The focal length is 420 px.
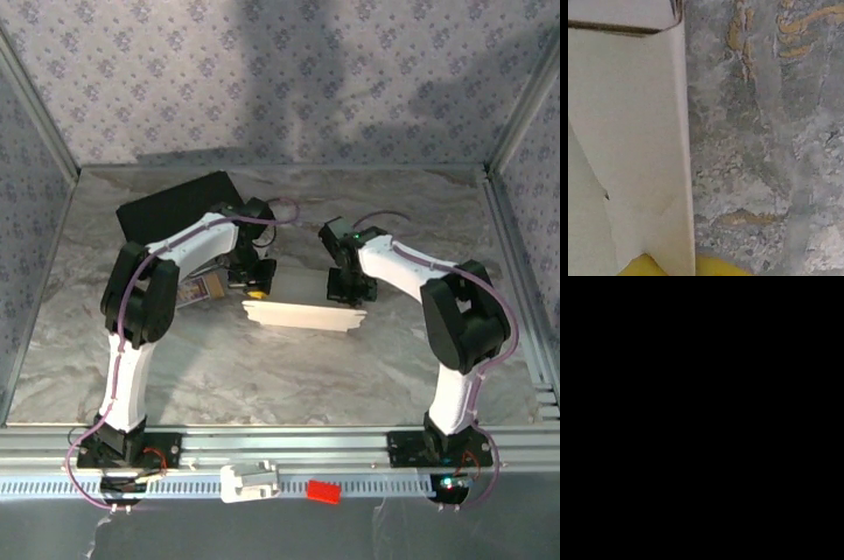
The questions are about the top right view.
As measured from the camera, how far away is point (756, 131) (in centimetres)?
10.9

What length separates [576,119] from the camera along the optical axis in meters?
0.097

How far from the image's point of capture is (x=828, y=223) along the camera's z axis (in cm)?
12.0

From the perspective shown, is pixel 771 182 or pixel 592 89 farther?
pixel 771 182

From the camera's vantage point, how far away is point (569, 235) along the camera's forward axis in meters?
0.109

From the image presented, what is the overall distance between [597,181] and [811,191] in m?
0.057

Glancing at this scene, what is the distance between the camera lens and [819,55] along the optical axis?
0.103 m

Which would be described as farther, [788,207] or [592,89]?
[788,207]

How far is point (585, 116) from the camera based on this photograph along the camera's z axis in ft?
0.313

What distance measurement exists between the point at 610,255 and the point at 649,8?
2.58 inches

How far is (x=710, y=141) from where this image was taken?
0.109 m

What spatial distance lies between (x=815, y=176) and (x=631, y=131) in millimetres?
52

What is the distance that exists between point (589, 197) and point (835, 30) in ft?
0.241

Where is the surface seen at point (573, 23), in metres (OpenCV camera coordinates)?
(-0.028, -0.025, 0.087)

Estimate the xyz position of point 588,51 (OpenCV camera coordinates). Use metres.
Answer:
(-0.025, -0.018, 0.087)

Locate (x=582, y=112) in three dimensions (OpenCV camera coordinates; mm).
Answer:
(-29, -6, 95)

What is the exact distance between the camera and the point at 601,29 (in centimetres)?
8.4

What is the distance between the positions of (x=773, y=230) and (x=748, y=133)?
0.030m

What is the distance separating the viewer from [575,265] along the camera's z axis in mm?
113
